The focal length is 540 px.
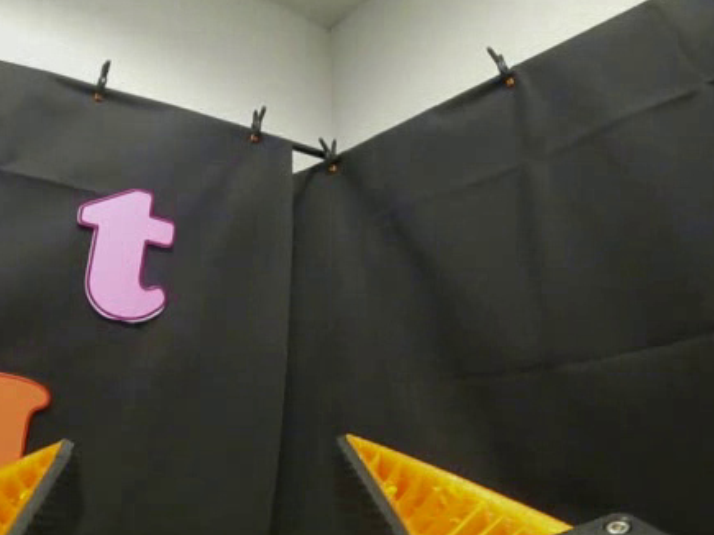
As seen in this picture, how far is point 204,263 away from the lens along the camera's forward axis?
0.855 meters

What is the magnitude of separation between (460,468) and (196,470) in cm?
40.7

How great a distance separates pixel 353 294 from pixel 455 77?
1109 mm

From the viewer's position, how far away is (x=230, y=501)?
779 millimetres

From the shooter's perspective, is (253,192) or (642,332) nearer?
(642,332)

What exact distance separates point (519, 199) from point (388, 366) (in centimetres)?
36.4

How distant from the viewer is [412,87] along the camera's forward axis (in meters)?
1.806

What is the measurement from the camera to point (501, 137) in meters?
0.811

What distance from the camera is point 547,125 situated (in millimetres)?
756

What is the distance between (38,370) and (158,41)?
1561 millimetres

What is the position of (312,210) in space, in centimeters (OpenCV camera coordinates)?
(-8.9, -13.0, 105.9)

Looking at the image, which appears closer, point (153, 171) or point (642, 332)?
point (642, 332)

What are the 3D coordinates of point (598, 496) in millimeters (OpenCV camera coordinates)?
(341, 337, 577)

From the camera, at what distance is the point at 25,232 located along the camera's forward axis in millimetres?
648

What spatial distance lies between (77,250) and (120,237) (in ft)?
0.246

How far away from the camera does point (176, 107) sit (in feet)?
2.944

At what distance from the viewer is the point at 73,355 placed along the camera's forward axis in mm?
665

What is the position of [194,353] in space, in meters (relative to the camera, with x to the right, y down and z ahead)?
(-0.254, 0.161, 0.802)

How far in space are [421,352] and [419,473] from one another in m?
0.705

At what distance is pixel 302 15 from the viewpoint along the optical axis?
223.3 cm
